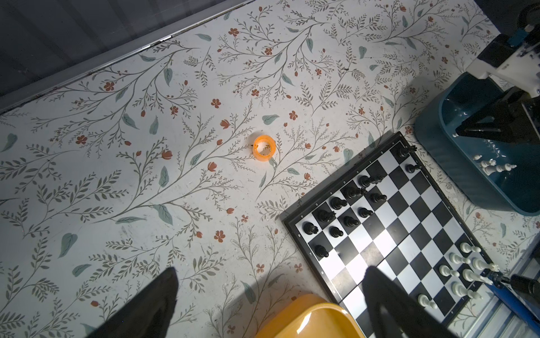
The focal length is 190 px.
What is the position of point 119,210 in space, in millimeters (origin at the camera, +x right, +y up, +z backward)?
(-226, -59, -285)

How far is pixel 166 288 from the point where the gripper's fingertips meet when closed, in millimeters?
46

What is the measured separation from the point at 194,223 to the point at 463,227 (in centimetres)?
47.6

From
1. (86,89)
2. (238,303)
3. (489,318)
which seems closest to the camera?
(238,303)

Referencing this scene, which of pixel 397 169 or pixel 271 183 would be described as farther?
pixel 397 169

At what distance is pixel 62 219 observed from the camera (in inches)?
10.70

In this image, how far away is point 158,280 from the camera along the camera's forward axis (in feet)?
0.27

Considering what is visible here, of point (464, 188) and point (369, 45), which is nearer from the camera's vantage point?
point (464, 188)

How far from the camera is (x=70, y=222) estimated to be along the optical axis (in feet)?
0.89

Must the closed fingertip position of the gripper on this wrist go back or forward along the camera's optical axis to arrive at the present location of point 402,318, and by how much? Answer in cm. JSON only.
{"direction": "back", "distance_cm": 2.6}

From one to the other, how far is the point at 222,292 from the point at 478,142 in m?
0.58

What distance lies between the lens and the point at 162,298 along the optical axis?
3.20 inches

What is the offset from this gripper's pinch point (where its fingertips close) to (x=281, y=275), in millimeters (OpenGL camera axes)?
(19, -108, -207)

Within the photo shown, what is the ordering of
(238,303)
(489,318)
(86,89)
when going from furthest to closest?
(489,318)
(86,89)
(238,303)

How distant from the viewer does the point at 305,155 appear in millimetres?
346

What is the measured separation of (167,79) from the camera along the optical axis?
33.3 centimetres

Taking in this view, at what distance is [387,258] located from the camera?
0.32m

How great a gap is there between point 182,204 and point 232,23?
33.5cm

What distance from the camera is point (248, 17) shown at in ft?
1.25

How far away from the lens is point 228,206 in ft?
1.01

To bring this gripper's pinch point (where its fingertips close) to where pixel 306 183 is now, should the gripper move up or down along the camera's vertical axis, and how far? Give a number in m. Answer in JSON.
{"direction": "up", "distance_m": 0.026}

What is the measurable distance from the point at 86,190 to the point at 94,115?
0.11m

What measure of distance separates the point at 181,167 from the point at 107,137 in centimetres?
12.3

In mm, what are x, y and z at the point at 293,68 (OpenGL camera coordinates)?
(47, 185, -376)

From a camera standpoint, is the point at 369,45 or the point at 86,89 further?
the point at 369,45

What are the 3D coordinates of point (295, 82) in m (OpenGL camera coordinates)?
(0.049, 0.157, -0.370)

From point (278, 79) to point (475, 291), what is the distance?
48.9 cm
